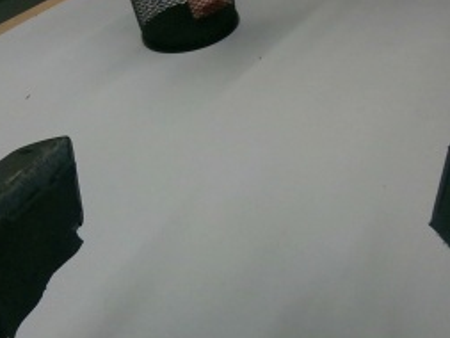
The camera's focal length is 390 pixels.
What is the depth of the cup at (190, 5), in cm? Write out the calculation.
Actual span ≈ 8.0 cm
Edge pixels: (132, 5), (233, 5)
Apparent span = 233 - 132 = 101 px
Distance = focal length × actual span / apparent span = 390 × 8.0 / 101 = 30.9 cm
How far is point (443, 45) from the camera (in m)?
0.25
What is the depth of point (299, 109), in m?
0.23
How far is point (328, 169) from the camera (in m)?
0.19
